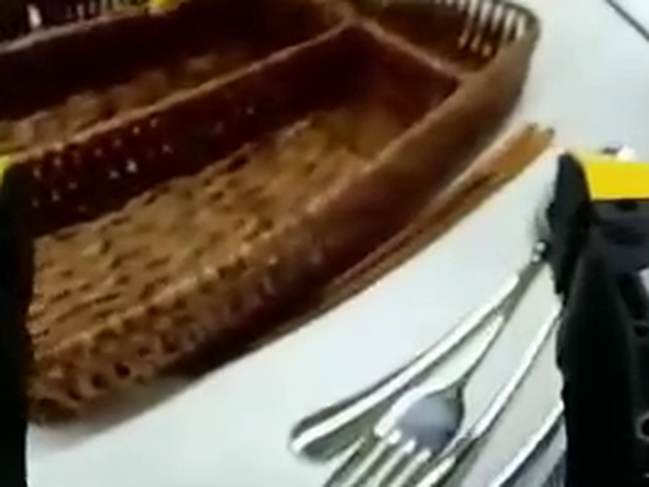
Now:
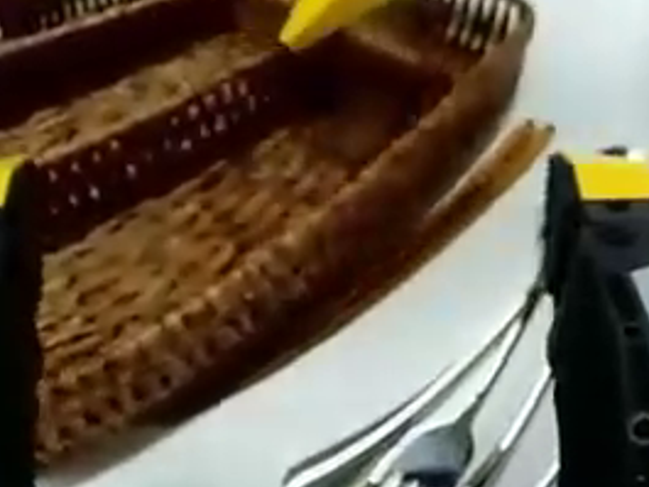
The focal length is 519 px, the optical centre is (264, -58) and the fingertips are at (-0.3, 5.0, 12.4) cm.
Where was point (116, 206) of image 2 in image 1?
[151, 180]
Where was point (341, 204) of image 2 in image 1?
[354, 187]
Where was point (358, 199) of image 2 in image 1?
[370, 183]
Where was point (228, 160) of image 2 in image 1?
[256, 143]
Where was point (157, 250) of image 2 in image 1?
[187, 221]
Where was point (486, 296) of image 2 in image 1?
[487, 271]
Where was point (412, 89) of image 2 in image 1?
[424, 86]
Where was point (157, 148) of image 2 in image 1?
[191, 129]
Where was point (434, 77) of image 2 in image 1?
[444, 76]
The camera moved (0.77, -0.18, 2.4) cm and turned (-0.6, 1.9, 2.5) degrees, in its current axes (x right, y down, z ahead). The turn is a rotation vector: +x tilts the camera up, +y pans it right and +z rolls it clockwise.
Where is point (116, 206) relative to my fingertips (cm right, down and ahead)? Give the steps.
In image 1: (151, 180)
Lens distortion: too large to triangulate
Depth: about 19.0 cm
Right of the camera: about -6.2 cm
Down from the camera: about 11.0 cm
From the fingertips = (right, down, depth) - fingertips = (-6.2, 11.0, 19.0) - (-0.3, 5.0, 12.4) = (-5.9, 6.0, 6.6) cm
Between the fingers? no
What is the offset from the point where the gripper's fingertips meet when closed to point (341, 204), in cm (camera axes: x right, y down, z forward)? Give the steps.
In image 1: (354, 187)
Lens distortion: too large to triangulate
Depth: about 15.0 cm
Right of the camera: about 2.5 cm
Down from the camera: about 8.4 cm
From the fingertips = (right, down, depth) - fingertips = (2.5, 8.4, 15.0) - (-0.3, 5.0, 12.4) = (2.8, 3.4, 2.6) cm
Between the fingers? no
